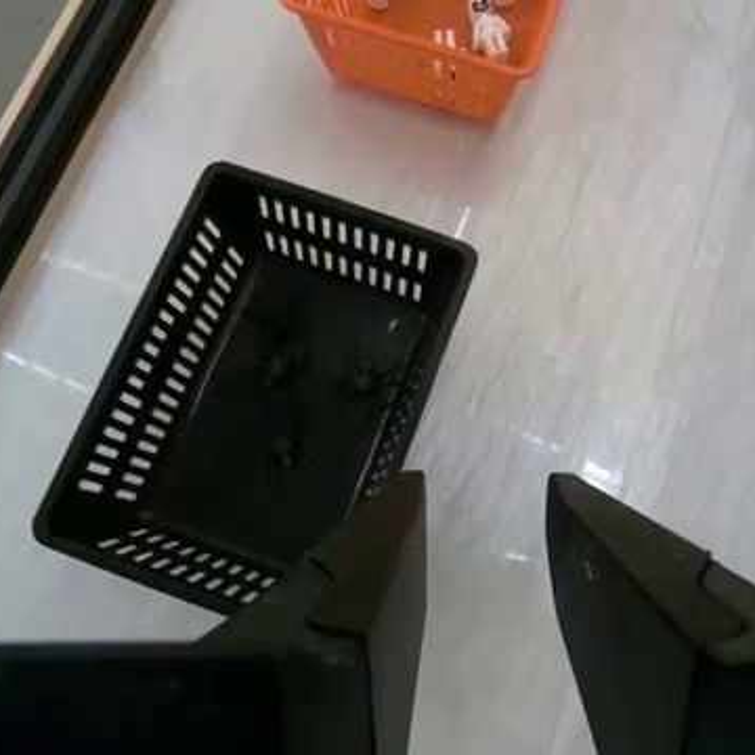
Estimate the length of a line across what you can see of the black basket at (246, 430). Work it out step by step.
Actual span ≈ 15.5 cm
Edges: (169, 592), (354, 206)
Span in pixels = √((354 - 169)² + (592 - 206)²) = 428 px
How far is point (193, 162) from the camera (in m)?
0.326
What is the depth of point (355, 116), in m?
0.333
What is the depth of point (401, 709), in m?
0.078
